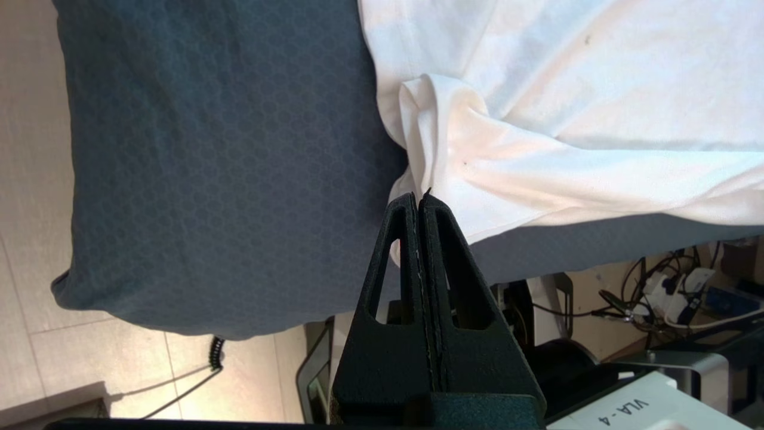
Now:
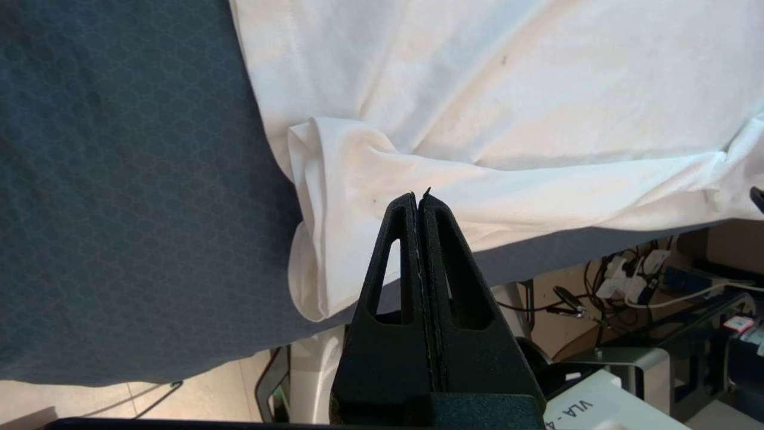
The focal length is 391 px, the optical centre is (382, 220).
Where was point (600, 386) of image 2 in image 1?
[654, 387]
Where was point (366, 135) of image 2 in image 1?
[468, 96]
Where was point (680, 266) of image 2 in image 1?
[724, 287]
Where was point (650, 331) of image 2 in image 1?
[705, 337]
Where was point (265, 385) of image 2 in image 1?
[306, 373]
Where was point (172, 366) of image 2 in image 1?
[261, 315]
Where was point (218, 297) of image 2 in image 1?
[314, 248]
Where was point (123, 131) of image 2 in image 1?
[255, 79]
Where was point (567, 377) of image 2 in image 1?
[620, 376]
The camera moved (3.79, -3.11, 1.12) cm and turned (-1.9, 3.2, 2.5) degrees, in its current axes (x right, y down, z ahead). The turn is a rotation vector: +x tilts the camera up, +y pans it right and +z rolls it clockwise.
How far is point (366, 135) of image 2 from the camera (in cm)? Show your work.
In image 1: (468, 96)
Lens distortion: small
Corrected for the turn = (468, 96) rotated by (1.9, -3.2, -2.5) degrees = (440, 80)
Parallax in x = 440 − 366 = 74 px
Pixels from centre = 440 − 382 = 58 px
Depth = (focal length × move right − pixels from centre × move ahead) ÷ parallax = (391 × 3.79 − 58 × 1.12) ÷ 74 = (1481.89 − 64.96) ÷ 74 = 1416.93 ÷ 74 = 19.1 cm
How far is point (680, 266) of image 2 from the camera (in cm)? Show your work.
In image 1: (724, 287)
Lens distortion: small
Corrected for the turn = (724, 287) rotated by (1.9, -3.2, -2.5) degrees = (688, 257)
Parallax in y = 257 − 266 = -9 px, too small to triangulate
Depth ≈ 128.3 cm
